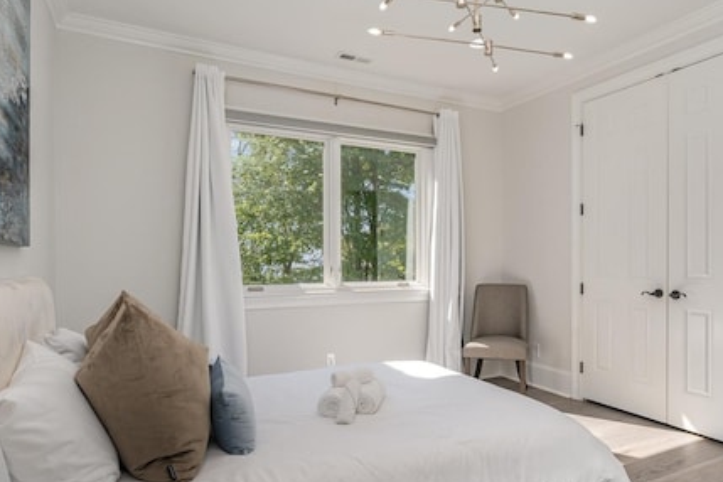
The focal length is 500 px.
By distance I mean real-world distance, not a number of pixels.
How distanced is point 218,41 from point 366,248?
6.11 feet

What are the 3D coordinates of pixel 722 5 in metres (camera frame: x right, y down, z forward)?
(2.12, -1.39, 2.71)

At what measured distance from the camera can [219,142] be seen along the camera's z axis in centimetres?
361

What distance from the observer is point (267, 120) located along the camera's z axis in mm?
3833

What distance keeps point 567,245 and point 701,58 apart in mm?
1617

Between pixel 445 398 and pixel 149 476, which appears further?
pixel 445 398

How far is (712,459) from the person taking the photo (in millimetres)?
2532

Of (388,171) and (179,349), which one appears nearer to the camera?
(179,349)

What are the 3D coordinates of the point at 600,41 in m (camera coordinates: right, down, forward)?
(1.66, -1.38, 3.29)

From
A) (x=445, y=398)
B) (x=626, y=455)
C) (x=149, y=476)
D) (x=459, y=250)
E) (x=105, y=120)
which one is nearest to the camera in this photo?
(x=149, y=476)

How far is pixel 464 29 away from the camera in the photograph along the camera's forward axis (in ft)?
10.5

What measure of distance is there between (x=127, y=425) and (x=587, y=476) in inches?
63.1

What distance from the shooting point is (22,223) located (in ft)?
7.51

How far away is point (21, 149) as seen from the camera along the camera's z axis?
7.34 feet

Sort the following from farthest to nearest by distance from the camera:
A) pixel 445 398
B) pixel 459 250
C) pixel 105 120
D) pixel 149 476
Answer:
pixel 459 250 > pixel 105 120 > pixel 445 398 > pixel 149 476

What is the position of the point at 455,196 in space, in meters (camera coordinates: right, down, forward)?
(0.85, -0.39, 4.34)

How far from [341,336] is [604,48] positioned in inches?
115

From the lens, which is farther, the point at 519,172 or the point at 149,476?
the point at 519,172

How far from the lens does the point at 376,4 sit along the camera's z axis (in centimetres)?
301

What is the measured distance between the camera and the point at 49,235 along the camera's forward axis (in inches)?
125

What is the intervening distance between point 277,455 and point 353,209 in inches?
108

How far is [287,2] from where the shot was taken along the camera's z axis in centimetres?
305

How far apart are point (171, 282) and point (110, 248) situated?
1.35 ft
